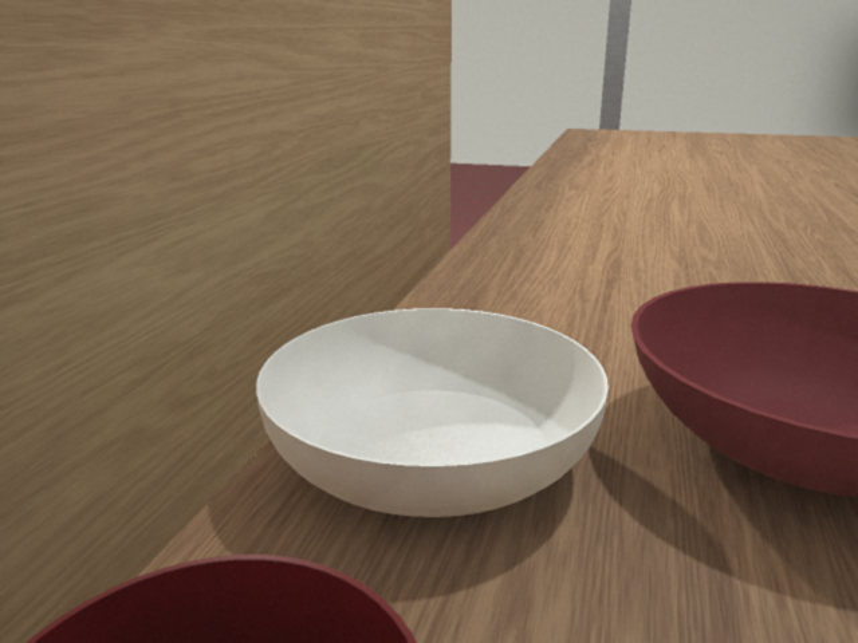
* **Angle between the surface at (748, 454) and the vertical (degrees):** 39
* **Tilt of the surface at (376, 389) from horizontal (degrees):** 36
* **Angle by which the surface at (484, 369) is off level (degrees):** 47
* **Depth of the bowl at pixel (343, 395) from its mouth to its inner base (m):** 0.038
